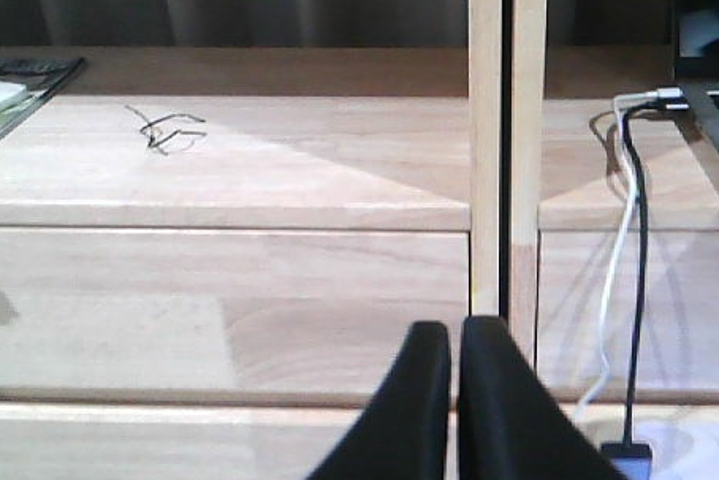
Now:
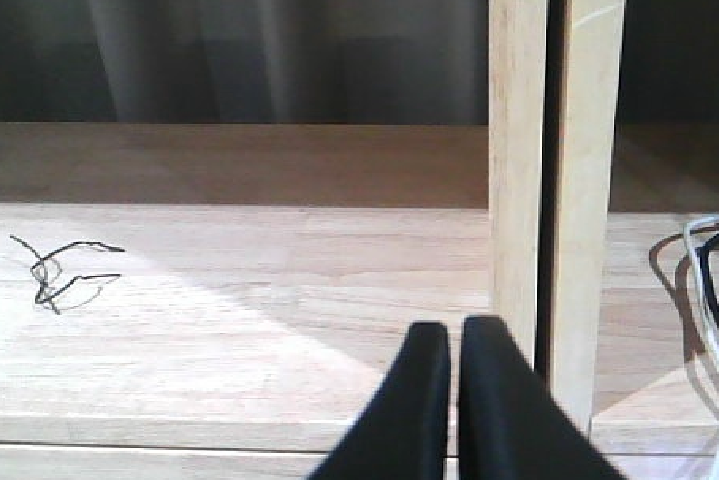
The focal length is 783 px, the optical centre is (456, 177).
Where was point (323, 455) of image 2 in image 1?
[359, 231]
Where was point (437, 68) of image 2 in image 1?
[435, 9]
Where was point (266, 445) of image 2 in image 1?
[321, 224]
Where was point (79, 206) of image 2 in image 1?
[165, 98]
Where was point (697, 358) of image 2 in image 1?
[614, 174]
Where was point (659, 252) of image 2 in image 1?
[597, 120]
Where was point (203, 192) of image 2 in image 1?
[257, 89]
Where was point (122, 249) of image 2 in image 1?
[204, 120]
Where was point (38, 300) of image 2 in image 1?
[150, 146]
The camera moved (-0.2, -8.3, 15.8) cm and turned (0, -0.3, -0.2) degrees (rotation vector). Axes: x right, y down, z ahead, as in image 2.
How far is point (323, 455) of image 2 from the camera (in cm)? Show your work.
Same point in image 1: (359, 231)
Lens distortion: small
Without the rotation = (359, 231) rotated by (0, 0.3, 0.2) degrees = (363, 231)
Parallax in y = 231 - 455 = -224 px
Pixels from centre = 231 - 177 = 54 px
Depth = (focal length * move down - pixels from centre * move ahead) / parallax = (783 * (-8.3) - 54 * 15.8) / (-224) = (-6498.9 - 853.2) / (-224) = -7352.1 / (-224) = 32.8 cm
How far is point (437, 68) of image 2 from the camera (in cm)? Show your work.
Same point in image 1: (435, 9)
Lens distortion: small
Without the rotation = (435, 9) rotated by (0, 0.3, 0.2) degrees = (440, 9)
Parallax in y = 9 - 68 = -59 px
Pixels from centre = 9 - 177 = -168 px
Depth = (focal length * move down - pixels from centre * move ahead) / parallax = (783 * (-8.3) - (-168) * 15.8) / (-59) = (-6498.9 - (-2654.4)) / (-59) = -3844.5 / (-59) = 65.2 cm
